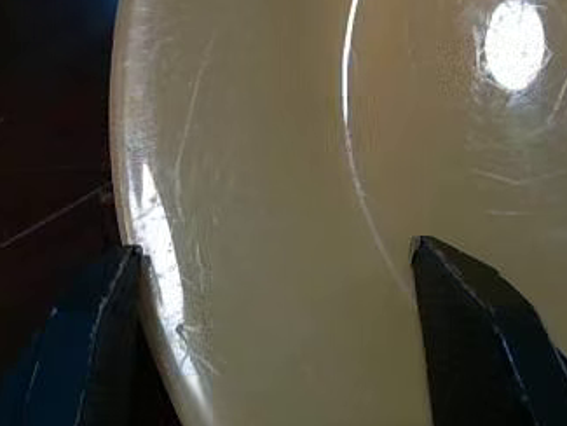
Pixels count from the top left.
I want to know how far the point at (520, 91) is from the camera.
Seen from the camera, the point at (520, 91) lies at a depth of 11.8 cm.
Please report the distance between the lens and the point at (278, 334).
Looking through the camera, the point at (278, 334) is about 10.2 cm away.
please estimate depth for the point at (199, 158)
The depth of the point at (199, 158) is 10.5 cm.
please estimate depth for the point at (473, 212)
Relative to the camera, the point at (473, 212) sits at a depth of 11.8 cm.
